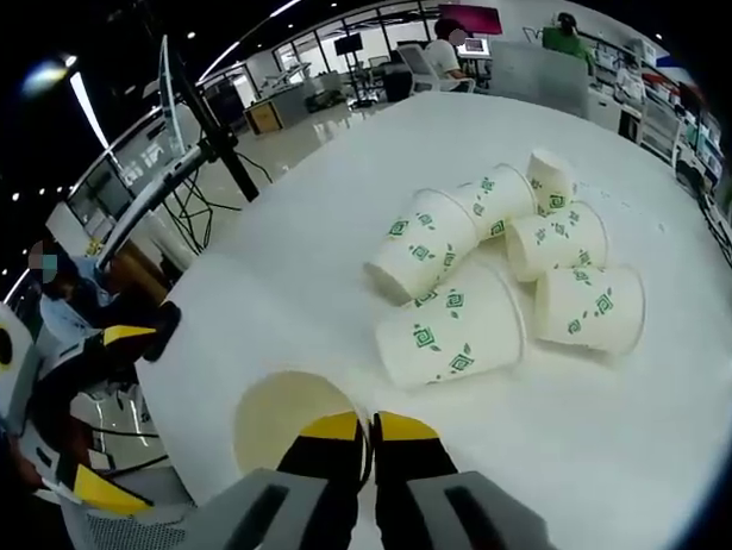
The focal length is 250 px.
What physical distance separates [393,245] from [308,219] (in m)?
0.192

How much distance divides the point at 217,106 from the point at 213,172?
1934 millimetres

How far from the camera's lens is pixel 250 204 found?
17.23 inches

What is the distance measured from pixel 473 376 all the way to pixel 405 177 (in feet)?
0.952

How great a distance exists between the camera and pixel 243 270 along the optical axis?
30.6 cm

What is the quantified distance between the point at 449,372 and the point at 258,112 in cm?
488.0

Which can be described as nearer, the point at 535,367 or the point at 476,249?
the point at 535,367

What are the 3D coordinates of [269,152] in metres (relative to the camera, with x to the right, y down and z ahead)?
(-1.338, -1.725, 3.002)

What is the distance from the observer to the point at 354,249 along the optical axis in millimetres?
275

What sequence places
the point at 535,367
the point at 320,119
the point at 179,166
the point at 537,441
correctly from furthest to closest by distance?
the point at 320,119
the point at 179,166
the point at 535,367
the point at 537,441

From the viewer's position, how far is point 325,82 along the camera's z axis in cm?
367.2

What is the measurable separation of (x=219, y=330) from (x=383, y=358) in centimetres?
21.3

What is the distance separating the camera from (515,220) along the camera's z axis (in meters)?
0.179

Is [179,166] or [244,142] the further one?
[244,142]

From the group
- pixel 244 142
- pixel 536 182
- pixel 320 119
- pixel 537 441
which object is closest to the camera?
pixel 537 441

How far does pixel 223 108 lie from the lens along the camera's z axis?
378.4 cm

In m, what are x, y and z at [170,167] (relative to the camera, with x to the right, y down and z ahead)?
(-0.311, -0.179, 0.280)

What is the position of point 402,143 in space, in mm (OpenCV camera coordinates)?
(72, -261, 439)

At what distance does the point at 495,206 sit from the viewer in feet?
0.633

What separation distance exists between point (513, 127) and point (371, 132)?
1.096 feet

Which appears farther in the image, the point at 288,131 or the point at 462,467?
the point at 288,131

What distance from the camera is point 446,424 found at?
143 millimetres

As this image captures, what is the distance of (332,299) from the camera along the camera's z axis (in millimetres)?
237
